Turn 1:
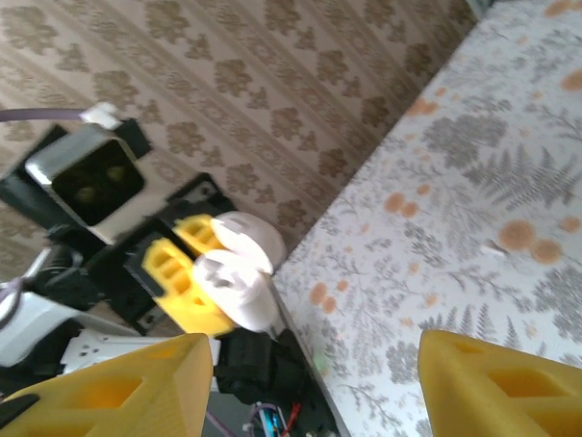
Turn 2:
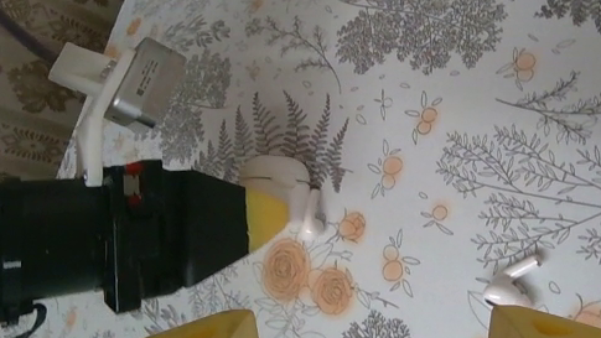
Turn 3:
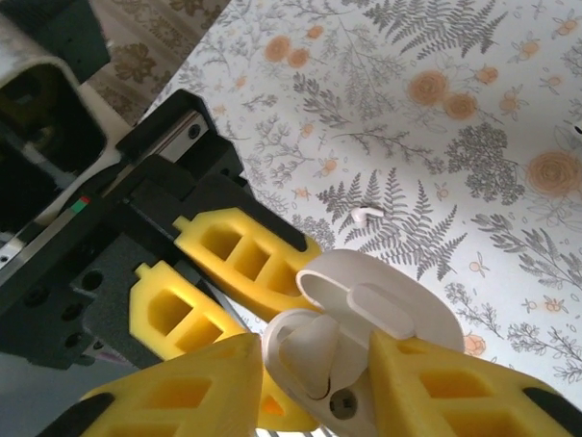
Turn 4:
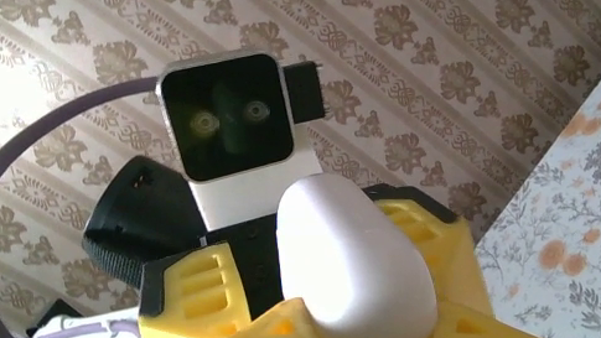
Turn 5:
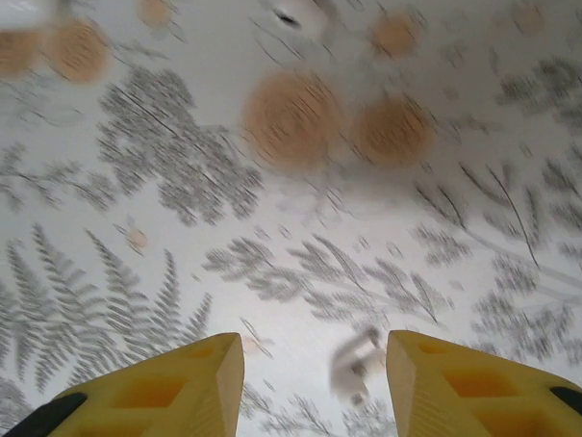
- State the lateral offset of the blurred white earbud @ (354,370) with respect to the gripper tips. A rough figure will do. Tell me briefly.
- Roughly 19 millimeters to the right.
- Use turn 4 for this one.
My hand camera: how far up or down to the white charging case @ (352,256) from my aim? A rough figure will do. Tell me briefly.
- Around 21 millimeters up, I think.
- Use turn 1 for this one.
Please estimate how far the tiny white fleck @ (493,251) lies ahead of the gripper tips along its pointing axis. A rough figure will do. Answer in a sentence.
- I'd say 320 millimeters.
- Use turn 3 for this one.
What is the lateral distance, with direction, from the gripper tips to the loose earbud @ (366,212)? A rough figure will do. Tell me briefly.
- Around 57 millimeters to the right.
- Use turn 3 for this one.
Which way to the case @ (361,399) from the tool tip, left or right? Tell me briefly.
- Right, no doubt.
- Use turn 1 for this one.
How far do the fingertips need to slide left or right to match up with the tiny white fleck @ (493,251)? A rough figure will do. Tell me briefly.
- About 226 millimeters to the right, I think.
